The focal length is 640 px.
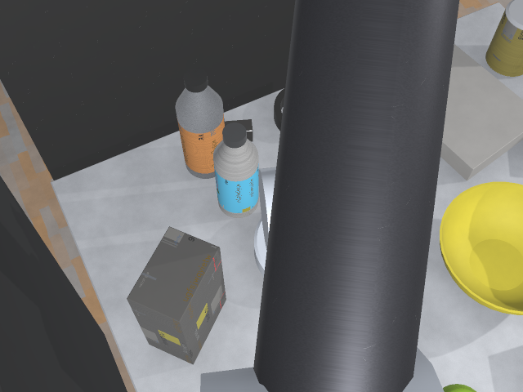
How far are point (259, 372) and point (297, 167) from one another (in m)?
0.105

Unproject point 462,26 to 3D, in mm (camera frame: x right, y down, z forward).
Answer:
(349, -295, 1117)

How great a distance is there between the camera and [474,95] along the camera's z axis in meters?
0.998

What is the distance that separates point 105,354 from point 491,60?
92.5 cm

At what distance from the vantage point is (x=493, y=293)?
33.95 inches

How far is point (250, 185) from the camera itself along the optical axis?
0.861 meters

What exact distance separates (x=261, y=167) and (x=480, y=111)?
1.134 ft

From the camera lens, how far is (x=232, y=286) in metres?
0.873

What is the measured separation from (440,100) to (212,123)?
0.567 metres

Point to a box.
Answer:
(180, 294)

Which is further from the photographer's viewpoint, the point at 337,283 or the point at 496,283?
the point at 496,283

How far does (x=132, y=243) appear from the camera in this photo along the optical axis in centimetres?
90.5

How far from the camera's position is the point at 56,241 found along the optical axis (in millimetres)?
1640

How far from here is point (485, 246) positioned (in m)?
0.900

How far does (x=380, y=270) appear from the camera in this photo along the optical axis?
0.295 m

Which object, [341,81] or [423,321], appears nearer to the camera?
[341,81]

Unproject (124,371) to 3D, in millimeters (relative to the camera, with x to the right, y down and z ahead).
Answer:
(-314, 404, 1473)

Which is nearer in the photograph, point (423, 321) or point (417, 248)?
point (417, 248)
